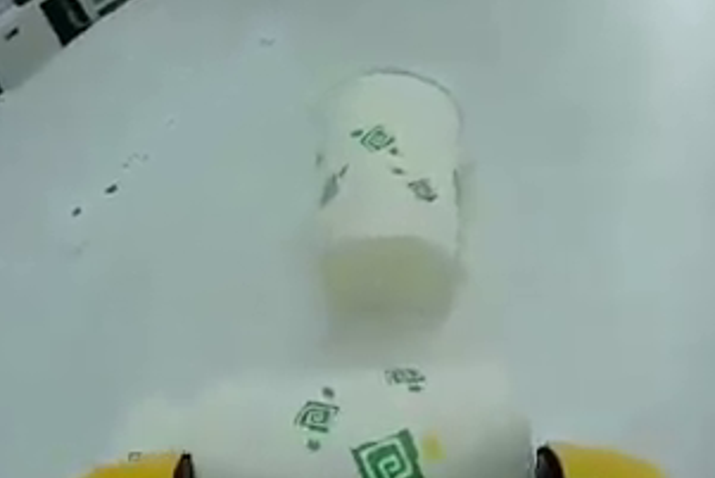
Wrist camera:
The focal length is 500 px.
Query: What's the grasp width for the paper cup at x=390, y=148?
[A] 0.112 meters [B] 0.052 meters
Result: [B] 0.052 meters
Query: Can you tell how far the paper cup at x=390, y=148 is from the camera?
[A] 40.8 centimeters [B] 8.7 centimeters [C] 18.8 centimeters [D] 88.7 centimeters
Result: [C] 18.8 centimeters
